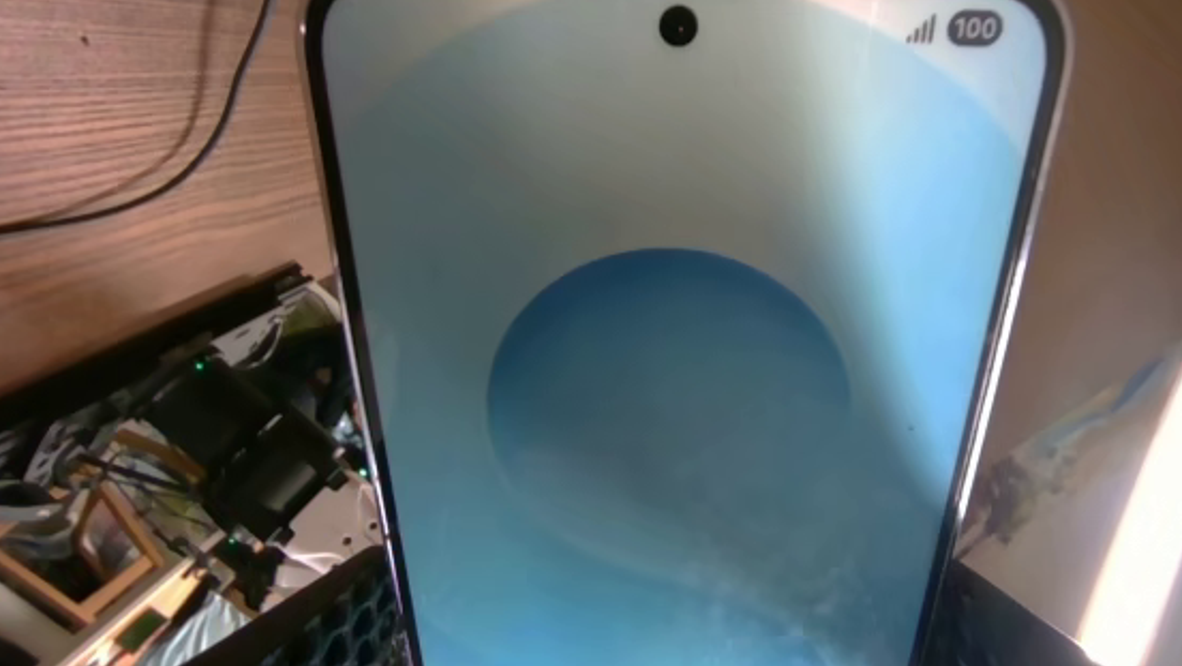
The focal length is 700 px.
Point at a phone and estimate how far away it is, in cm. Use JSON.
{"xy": [682, 165], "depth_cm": 6.7}
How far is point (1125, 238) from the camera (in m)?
0.80
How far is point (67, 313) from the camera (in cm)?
36.7
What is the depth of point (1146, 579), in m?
2.01
